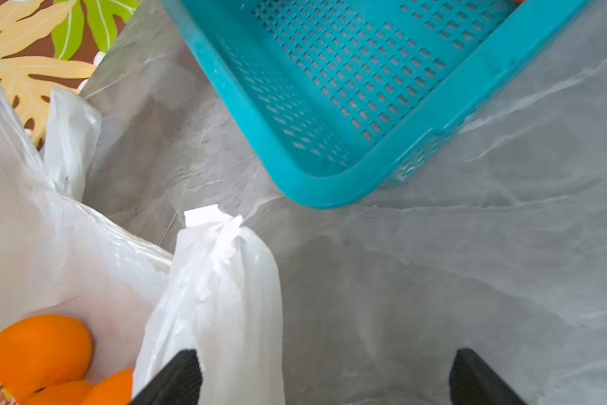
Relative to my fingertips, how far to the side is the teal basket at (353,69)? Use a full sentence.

The left-right offset of the teal basket at (353,69) with respect to the end effector is 2.5cm right.

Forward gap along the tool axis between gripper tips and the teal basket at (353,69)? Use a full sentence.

Looking down the gripper's axis, the fingertips are behind the teal basket at (353,69) by 22.2cm.

